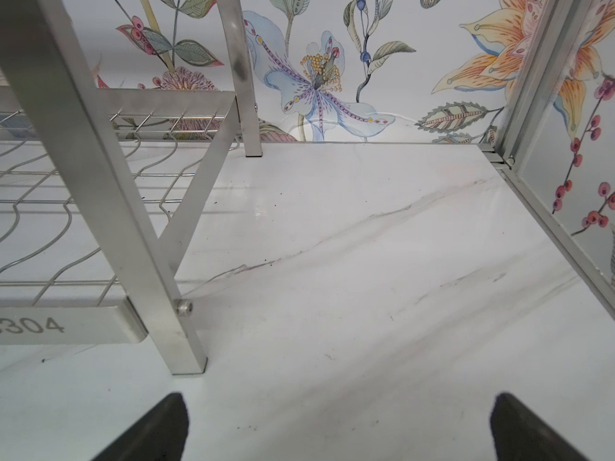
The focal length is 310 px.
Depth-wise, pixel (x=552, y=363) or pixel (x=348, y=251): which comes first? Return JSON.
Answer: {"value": "pixel (x=552, y=363)"}
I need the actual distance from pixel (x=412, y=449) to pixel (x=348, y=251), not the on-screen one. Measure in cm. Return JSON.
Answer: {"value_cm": 14.9}
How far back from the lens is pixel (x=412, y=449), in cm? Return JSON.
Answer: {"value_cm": 16.5}
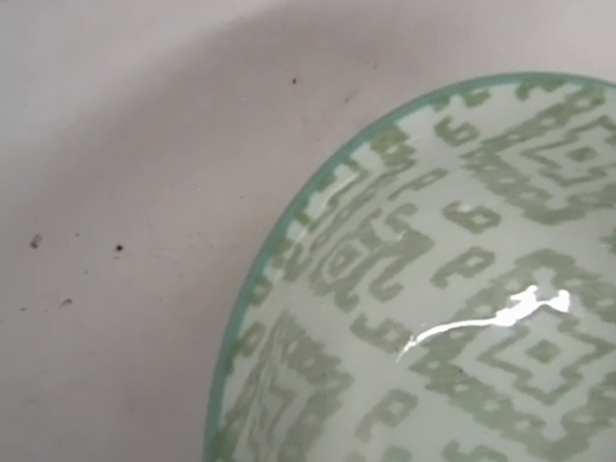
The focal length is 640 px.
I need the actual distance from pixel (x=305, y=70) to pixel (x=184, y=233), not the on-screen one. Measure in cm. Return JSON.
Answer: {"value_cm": 4.7}
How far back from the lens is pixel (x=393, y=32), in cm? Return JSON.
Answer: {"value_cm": 16.3}
